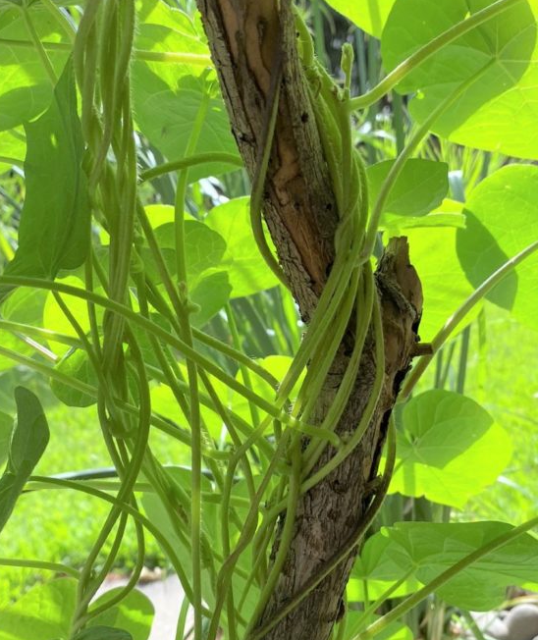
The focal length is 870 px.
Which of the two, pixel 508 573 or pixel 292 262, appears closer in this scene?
pixel 292 262

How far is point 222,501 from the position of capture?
9.2 inches

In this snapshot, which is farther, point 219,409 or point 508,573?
point 508,573

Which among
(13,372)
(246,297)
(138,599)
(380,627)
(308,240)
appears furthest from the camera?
(13,372)

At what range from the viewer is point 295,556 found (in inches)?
8.8

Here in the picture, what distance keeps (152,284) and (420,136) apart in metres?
0.08

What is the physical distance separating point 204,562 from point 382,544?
81 mm

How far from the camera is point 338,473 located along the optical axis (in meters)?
0.22

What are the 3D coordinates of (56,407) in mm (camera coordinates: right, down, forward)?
(-303, 125, 1254)

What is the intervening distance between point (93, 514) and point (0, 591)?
184mm

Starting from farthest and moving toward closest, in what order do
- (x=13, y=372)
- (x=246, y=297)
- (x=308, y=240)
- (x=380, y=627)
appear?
(x=13, y=372) > (x=246, y=297) > (x=380, y=627) > (x=308, y=240)

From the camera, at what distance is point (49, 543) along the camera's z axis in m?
1.17

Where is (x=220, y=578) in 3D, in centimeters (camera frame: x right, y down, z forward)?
(-1, 6, 21)

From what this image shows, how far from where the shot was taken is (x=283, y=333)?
55 cm

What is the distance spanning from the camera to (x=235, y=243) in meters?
0.32

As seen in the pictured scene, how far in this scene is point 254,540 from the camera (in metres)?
0.23

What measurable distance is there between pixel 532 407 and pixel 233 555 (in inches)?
42.1

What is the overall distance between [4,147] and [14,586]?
943 millimetres

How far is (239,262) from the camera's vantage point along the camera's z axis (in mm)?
319

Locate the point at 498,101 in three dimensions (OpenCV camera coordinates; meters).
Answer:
(0.07, -0.06, 0.26)

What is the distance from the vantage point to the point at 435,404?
12.7 inches

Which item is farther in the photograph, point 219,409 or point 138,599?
point 138,599

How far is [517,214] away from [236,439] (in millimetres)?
115
